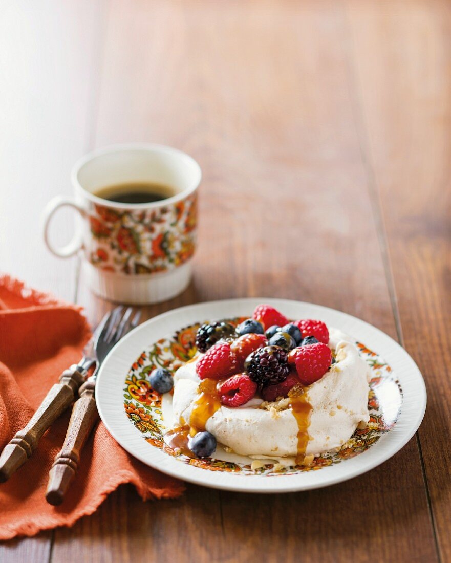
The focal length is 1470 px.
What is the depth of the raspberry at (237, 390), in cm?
75.9
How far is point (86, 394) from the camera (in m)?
0.771
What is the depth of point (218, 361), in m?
0.771
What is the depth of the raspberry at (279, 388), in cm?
76.2
